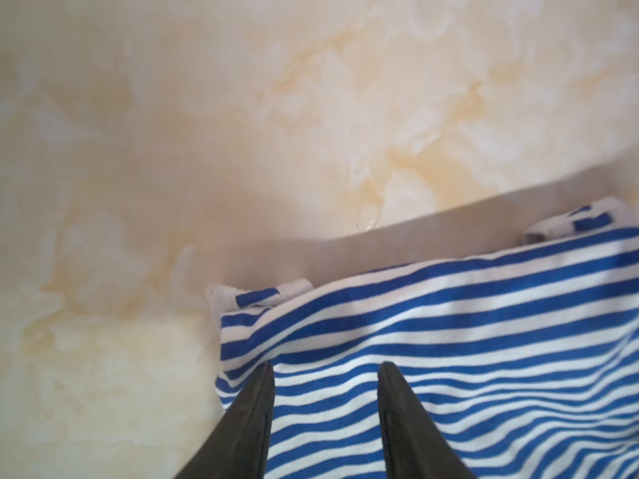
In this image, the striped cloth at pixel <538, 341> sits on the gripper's right.
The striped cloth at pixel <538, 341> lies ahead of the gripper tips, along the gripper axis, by 1.6 centimeters.
